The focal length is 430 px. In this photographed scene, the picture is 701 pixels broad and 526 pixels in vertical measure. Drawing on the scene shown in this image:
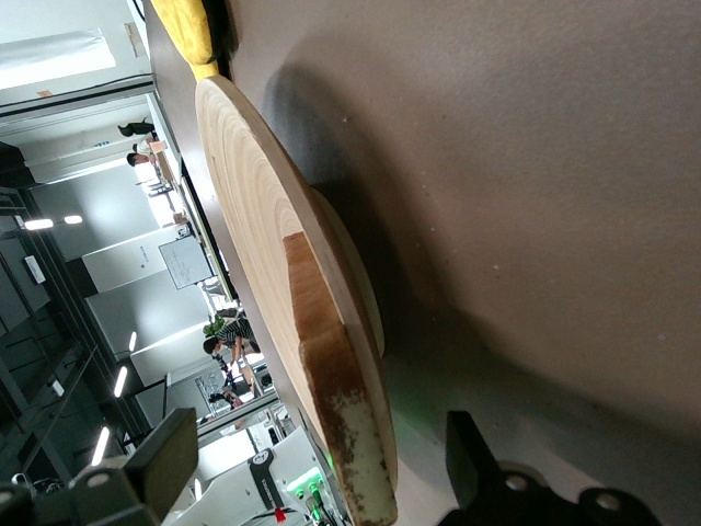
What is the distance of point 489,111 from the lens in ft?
0.377

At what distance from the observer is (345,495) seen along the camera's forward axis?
6.19 inches

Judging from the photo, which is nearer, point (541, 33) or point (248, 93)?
point (541, 33)

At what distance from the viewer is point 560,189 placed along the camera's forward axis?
0.104 metres

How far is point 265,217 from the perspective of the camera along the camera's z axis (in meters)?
0.351

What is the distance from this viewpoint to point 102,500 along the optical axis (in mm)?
97

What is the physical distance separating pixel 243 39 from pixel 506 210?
254 millimetres

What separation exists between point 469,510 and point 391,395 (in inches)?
7.97

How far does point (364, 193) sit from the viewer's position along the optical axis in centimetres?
20.8

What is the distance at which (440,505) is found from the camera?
0.279 meters

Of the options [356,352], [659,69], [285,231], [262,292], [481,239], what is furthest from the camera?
[262,292]

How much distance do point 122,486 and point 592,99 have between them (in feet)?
0.460

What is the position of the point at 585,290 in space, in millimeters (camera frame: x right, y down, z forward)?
(59, 7, 108)

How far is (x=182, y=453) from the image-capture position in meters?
0.136

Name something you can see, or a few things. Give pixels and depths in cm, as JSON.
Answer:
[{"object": "bread", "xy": [335, 416], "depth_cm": 14.6}]

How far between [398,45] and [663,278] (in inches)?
4.13

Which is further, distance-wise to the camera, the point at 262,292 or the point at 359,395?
the point at 262,292

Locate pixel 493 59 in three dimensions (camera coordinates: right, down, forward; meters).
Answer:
(0.036, -0.052, 0.107)
